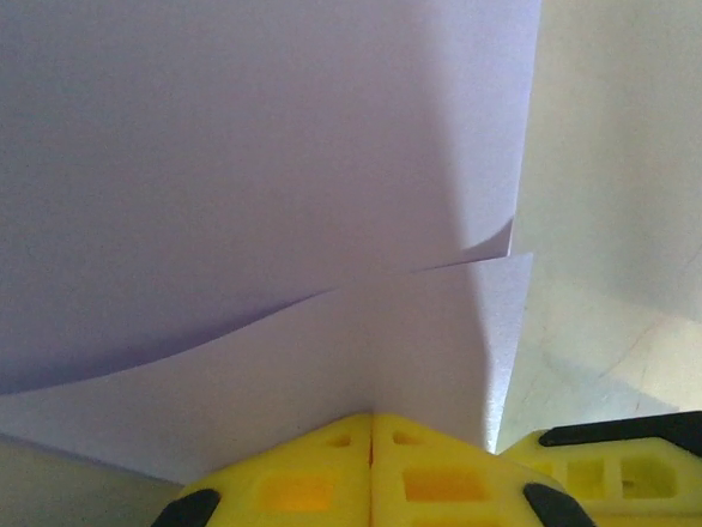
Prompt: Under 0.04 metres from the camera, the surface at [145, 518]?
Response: Nope.

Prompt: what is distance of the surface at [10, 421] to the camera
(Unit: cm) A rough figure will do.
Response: 6 centimetres.

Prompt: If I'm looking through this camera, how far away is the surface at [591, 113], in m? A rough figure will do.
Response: 0.11 metres.

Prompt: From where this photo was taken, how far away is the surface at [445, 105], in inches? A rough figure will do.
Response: 3 inches.

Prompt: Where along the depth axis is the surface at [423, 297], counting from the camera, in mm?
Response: 94 millimetres.

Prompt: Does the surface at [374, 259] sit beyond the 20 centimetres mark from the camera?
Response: Nope.

